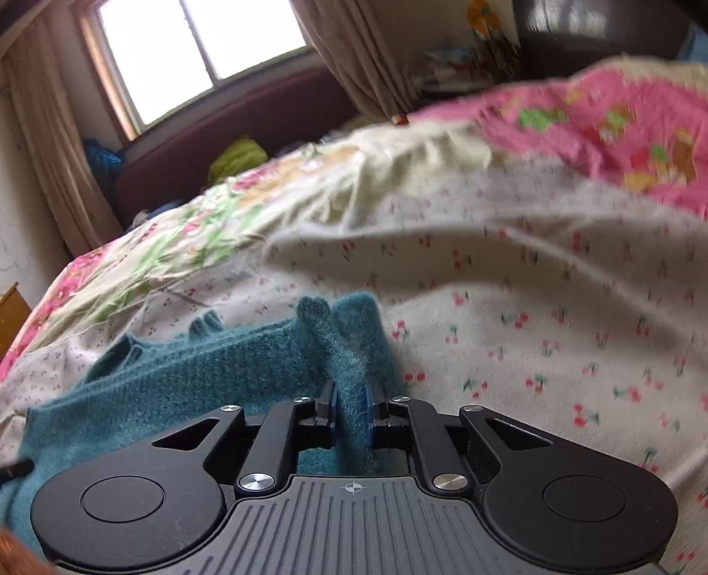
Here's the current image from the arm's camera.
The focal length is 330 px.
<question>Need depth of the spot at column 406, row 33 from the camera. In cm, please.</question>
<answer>roughly 131.5 centimetres</answer>
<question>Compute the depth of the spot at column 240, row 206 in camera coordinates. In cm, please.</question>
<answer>roughly 58.6 centimetres</answer>
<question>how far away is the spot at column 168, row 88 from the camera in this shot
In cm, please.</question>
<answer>roughly 158.8 centimetres</answer>
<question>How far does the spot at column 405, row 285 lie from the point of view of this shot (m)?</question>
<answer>roughly 0.253 metres</answer>
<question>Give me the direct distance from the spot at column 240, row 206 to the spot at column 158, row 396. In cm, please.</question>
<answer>roughly 49.6 centimetres</answer>
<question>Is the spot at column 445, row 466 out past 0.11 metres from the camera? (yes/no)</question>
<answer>no</answer>
